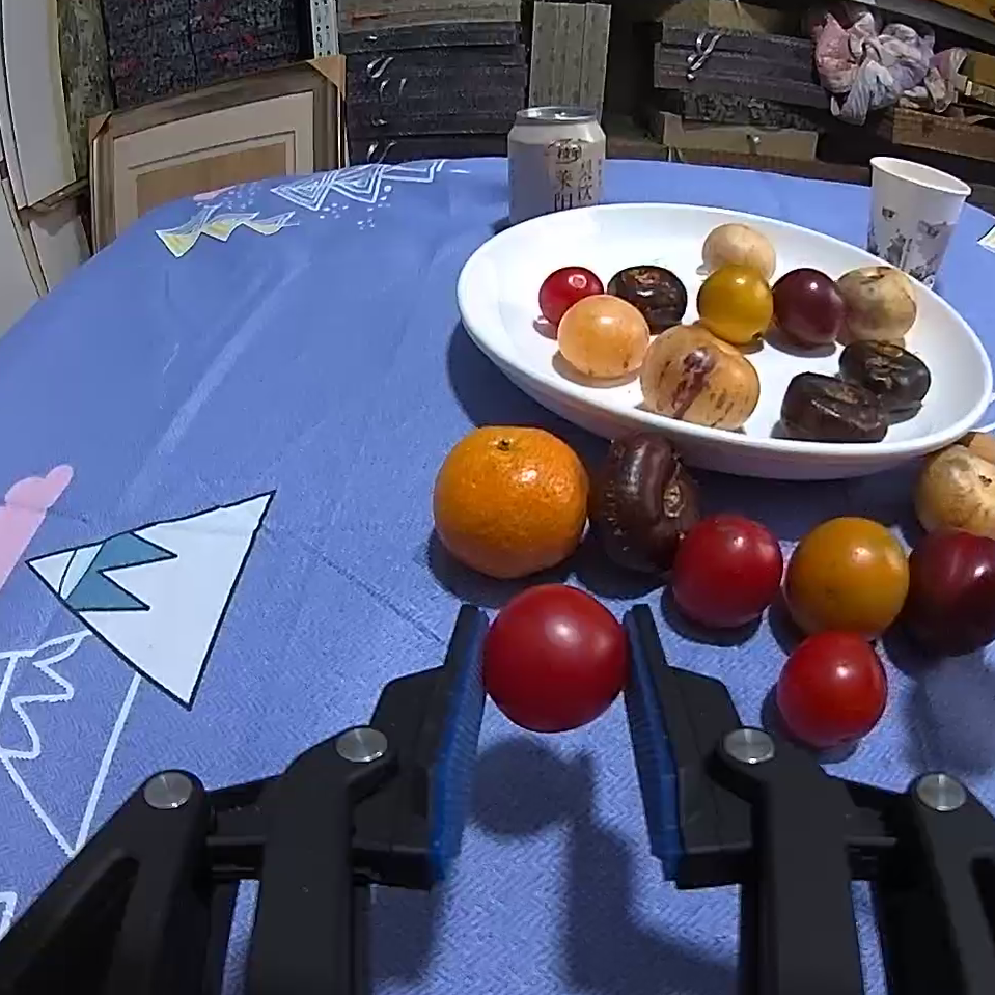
**The orange tomato located at (847, 577) lands on which side, right or left, if the image is flipped top-to-bottom?**
right

**Suppose the image is a map with north at the top. Is the drink can located at (554, 166) north of the dark plum located at (961, 589)?**
yes

**Suppose the dark plum located at (961, 589) and the drink can located at (554, 166) traded spots. Would the dark plum located at (961, 589) then be nearer the camera than the drink can located at (554, 166)?**
no

**Which of the red tomato located at (554, 657) or the paper cup located at (914, 209) would a right-to-left scan of the image pass over second?**
the red tomato

**Would it be wrong to say the orange tomato located at (847, 577) is in the left half of the picture?**
yes

**If this photo were rotated 180 degrees, would the dark fruit located at (647, 500) end up left of centre?**
yes

